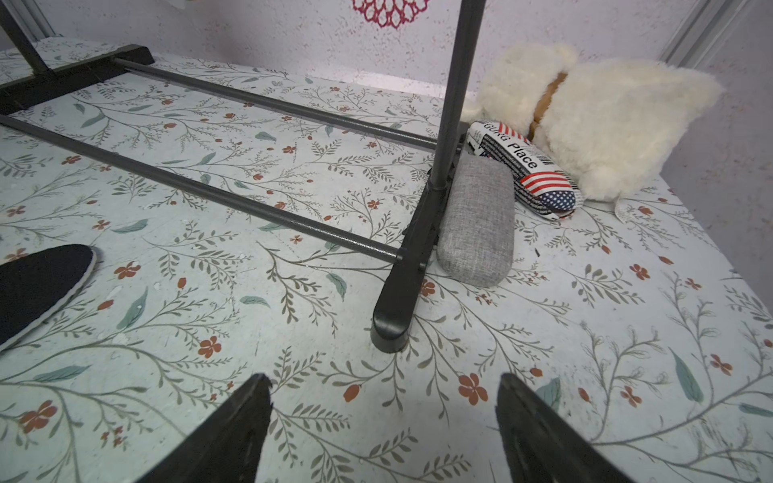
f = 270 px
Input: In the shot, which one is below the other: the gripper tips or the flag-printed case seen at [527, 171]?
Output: In the shot, the gripper tips are below the flag-printed case seen at [527, 171].
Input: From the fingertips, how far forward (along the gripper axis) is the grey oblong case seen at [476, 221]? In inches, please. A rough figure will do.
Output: The gripper's remaining advance to be level with the grey oblong case seen at [476, 221] is 6 in.
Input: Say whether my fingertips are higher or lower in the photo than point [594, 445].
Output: In the photo, the fingertips appear higher than point [594, 445].
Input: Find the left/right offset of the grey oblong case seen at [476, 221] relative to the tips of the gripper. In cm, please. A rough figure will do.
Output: Lining my fingers up with the grey oblong case seen at [476, 221] takes a sideways move of 8 cm right.
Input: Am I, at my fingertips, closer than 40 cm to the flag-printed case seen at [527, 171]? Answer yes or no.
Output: yes
